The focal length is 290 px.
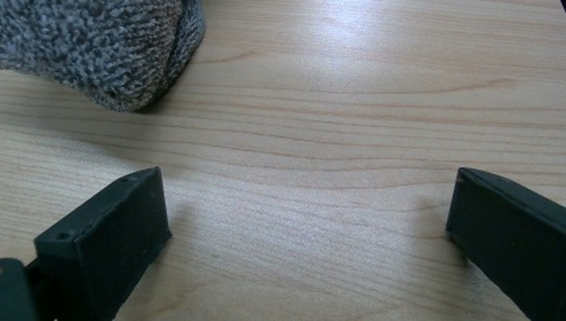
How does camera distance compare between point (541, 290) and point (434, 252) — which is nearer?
point (541, 290)

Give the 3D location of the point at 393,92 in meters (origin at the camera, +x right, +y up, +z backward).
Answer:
(0.047, 0.029, -0.124)

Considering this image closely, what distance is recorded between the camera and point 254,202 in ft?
0.339

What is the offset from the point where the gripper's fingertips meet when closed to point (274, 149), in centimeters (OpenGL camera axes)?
(-1.2, 1.1, 0.0)

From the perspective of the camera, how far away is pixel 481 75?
128mm

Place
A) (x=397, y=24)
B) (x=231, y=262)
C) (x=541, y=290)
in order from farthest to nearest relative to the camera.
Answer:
(x=397, y=24) → (x=231, y=262) → (x=541, y=290)

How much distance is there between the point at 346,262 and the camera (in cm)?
9.4

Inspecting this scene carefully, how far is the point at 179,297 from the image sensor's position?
9.0 cm

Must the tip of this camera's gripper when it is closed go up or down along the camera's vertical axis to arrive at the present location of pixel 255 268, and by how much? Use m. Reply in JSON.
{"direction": "down", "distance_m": 0.028}

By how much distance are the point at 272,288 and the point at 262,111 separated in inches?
2.64

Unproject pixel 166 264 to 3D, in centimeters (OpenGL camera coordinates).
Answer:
(-3.8, -3.4, -9.4)

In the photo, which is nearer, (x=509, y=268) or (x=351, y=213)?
(x=509, y=268)

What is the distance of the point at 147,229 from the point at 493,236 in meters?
0.085

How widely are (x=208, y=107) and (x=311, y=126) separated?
4.3 centimetres

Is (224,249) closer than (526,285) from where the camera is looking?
No

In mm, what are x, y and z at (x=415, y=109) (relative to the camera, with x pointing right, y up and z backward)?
(55, 21, -120)

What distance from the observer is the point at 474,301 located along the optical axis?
89mm

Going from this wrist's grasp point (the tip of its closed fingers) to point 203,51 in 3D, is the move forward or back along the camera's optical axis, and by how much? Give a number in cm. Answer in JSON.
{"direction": "forward", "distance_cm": 2.3}

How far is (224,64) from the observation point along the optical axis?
5.16 inches

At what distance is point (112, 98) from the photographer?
0.087 meters

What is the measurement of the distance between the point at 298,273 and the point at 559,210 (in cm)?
6.8

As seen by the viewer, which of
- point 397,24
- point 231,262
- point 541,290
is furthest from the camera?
point 397,24

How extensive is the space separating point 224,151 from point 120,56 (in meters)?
0.047

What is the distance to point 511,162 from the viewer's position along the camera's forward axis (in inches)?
4.30

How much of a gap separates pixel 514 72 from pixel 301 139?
0.334 feet

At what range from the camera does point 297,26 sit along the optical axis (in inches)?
5.58

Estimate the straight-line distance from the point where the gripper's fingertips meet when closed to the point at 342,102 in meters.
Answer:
0.036
